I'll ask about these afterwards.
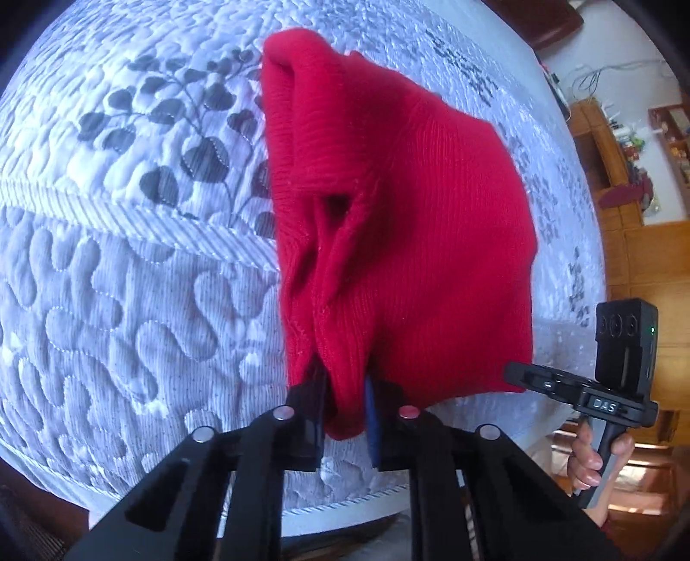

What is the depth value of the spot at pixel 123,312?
Somewhere near 0.087 m.
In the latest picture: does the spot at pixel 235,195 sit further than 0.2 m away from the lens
No
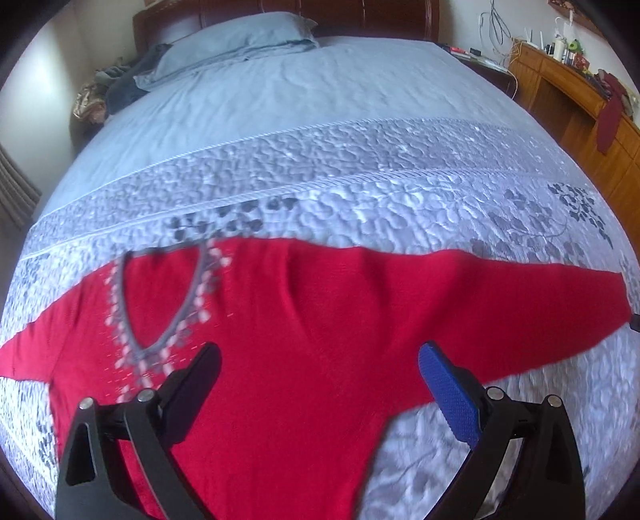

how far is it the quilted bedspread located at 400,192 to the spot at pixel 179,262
Somewhere around 0.284 m.
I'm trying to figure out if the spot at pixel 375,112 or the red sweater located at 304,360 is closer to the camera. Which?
That's the red sweater located at 304,360.
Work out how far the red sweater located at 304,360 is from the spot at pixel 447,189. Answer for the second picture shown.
About 0.265 m.
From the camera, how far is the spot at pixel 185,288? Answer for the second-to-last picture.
It's roughly 0.104 m from the lens.
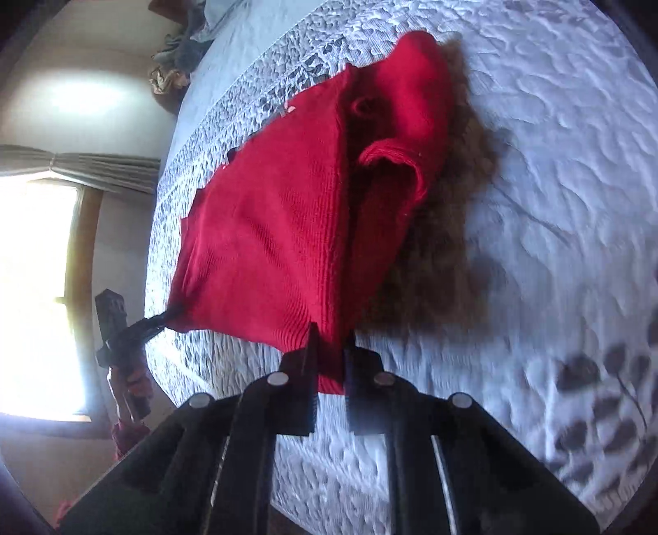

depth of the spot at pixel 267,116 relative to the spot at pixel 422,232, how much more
0.184 m, approximately.
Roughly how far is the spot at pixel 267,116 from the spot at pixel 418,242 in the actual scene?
That's roughly 0.326 m.
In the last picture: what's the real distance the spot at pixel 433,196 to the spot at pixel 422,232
Close to 0.024 m.
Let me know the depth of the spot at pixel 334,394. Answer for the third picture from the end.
I'd say 0.106 m.
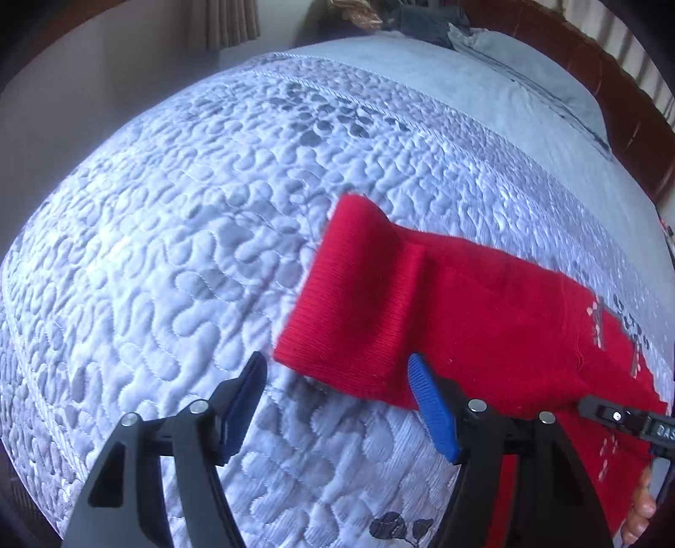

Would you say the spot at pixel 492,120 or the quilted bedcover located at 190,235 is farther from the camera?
I think the spot at pixel 492,120.
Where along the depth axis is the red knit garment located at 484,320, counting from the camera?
About 0.164 m from the camera.
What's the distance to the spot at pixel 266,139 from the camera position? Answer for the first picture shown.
Estimated at 0.129 m.
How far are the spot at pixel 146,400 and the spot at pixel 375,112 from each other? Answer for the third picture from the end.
About 0.510 m.
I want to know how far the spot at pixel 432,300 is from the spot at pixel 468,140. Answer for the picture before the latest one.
About 0.104 m apart.
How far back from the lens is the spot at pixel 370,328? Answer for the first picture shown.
Around 0.121 m.
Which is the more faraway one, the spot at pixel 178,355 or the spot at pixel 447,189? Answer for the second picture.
The farther one is the spot at pixel 447,189.
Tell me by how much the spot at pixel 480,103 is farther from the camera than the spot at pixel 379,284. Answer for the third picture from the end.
It's 0.191 m deeper.
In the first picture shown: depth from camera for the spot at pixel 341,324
The depth is 0.114 m.
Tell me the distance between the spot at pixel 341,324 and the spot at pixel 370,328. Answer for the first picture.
Roughly 0.015 m in a straight line.
